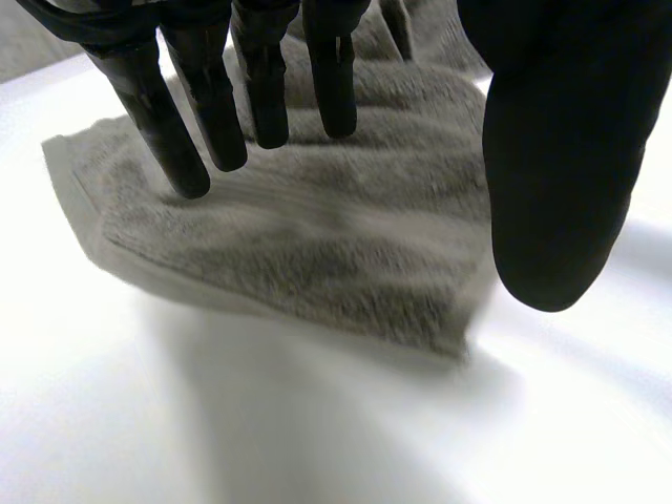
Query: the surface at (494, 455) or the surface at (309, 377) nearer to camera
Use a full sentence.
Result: Of the surface at (494, 455) and the surface at (309, 377), the one in front from the camera's view is the surface at (494, 455).
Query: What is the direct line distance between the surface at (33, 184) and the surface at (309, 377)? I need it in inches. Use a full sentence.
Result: The direct distance between the surface at (33, 184) and the surface at (309, 377) works out to 10.9 inches.
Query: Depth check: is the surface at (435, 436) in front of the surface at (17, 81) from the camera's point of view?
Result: Yep.
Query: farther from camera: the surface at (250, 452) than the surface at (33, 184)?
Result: Nope.
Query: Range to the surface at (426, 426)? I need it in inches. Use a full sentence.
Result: In camera coordinates, the surface at (426, 426) has a depth of 6.6 inches.
